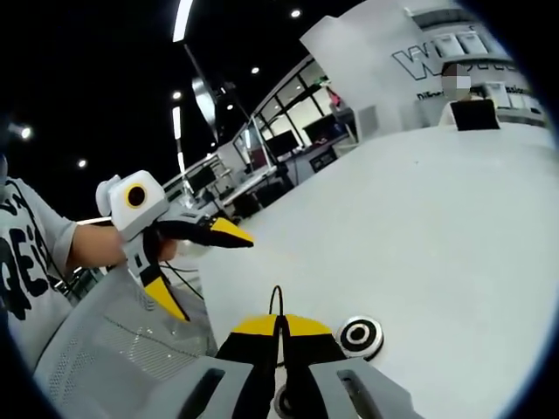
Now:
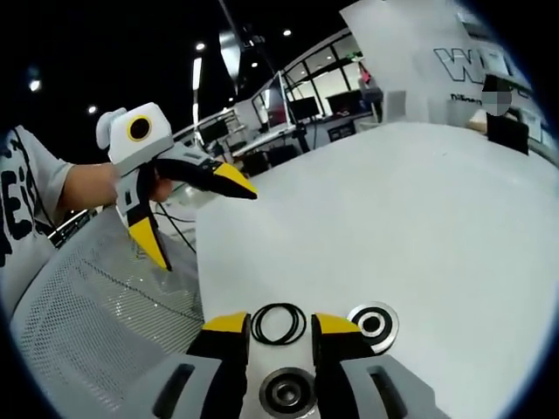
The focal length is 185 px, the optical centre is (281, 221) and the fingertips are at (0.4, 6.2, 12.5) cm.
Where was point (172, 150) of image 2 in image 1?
[169, 212]
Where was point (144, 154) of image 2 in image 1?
[145, 219]
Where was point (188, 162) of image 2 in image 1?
[186, 222]
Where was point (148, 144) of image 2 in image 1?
[146, 209]
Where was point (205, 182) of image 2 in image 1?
[205, 238]
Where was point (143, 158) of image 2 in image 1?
[145, 222]
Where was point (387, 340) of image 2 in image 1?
[371, 347]
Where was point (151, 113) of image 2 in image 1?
[144, 181]
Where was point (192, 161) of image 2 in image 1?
[190, 221]
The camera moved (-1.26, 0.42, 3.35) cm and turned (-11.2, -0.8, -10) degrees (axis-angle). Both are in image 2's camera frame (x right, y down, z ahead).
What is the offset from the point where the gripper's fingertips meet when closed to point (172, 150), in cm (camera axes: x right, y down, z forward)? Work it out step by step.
Same point in image 1: (169, 212)
Lens distortion: too large to triangulate
Depth by eye ≈ 17.6 cm
Right of the camera ≈ -12.6 cm
Down from the camera ≈ -8.3 cm
From the fingertips = (right, down, depth) - fingertips = (-12.6, -8.3, 17.6) - (0.4, 6.2, 12.5) = (-13.0, -14.5, 5.1) cm
If I closed now, would that point be between the fingertips? no
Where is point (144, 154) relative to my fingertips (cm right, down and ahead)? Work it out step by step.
Same point in image 1: (145, 219)
Lens distortion: too large to triangulate
Depth by eye ≈ 15.0 cm
Right of the camera ≈ -14.8 cm
Down from the camera ≈ -7.3 cm
From the fingertips = (right, down, depth) - fingertips = (-14.8, -7.3, 15.0) - (0.4, 6.2, 12.5) = (-15.2, -13.5, 2.5) cm
If I closed now, would that point be between the fingertips? no
